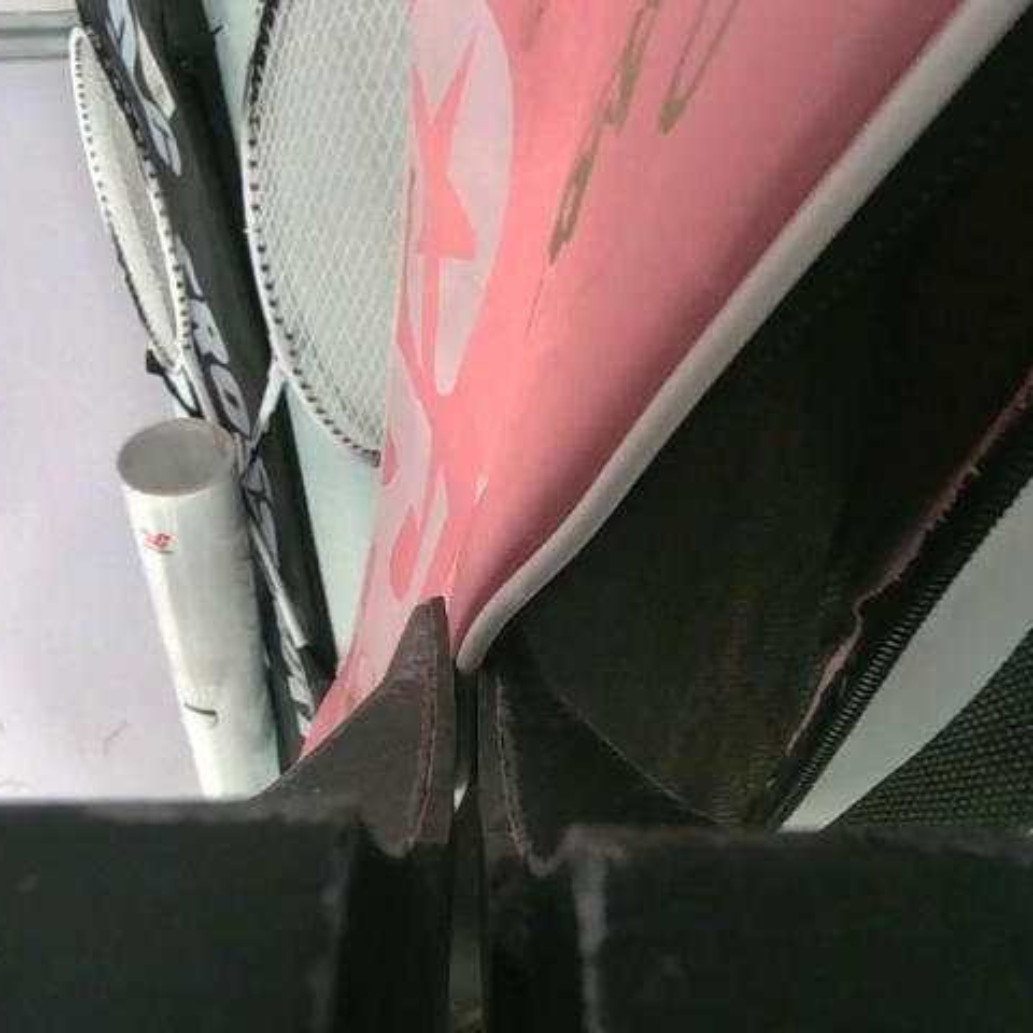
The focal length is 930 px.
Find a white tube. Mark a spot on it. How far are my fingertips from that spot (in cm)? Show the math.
Where the fingertips would meet: at (469, 622), depth ≈ 14.9 cm
White tube: at (177, 461), depth ≈ 53.4 cm
Ahead = object depth - fingertip depth = 53.4 - 14.9 = 38.5 cm
Right of the fingertips ≈ -17.2 cm
Down from the fingertips ≈ -4.9 cm
Total distance = √(ahead² + right² + down²) = √(38.5² + (-17.2)² + (-4.9)²) = 42.5 cm
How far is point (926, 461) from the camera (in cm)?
17.1
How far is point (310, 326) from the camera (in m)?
0.44
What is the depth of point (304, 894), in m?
0.03
